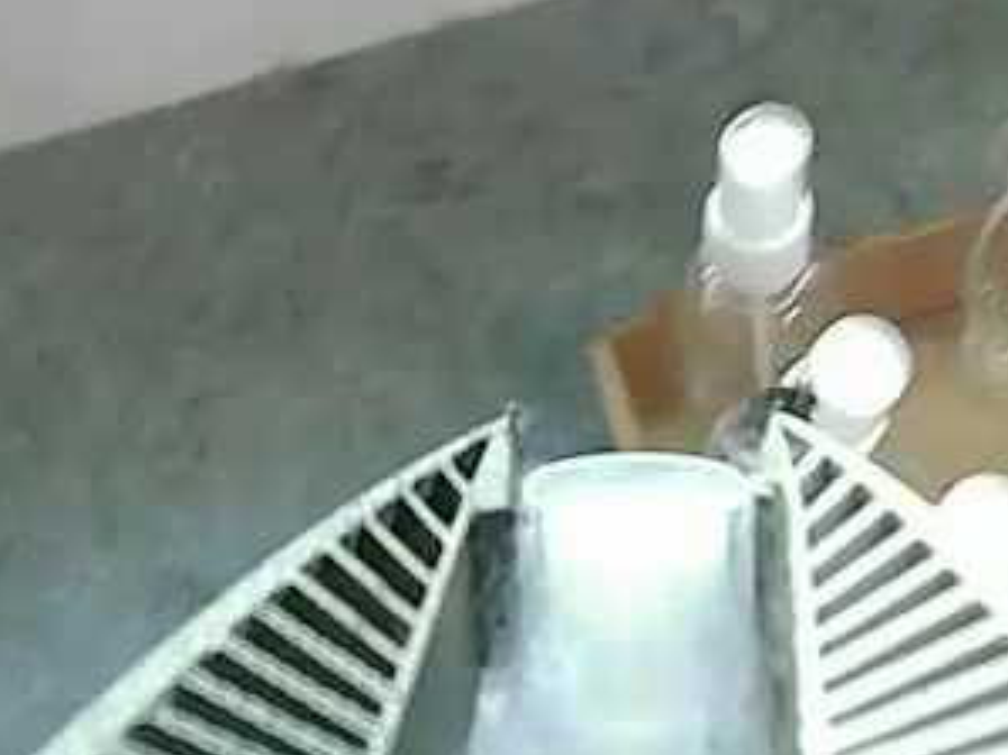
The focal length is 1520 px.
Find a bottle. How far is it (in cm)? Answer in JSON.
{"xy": [753, 301], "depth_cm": 34.0}
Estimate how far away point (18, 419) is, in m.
0.470
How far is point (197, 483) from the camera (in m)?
0.448
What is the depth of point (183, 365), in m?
0.473
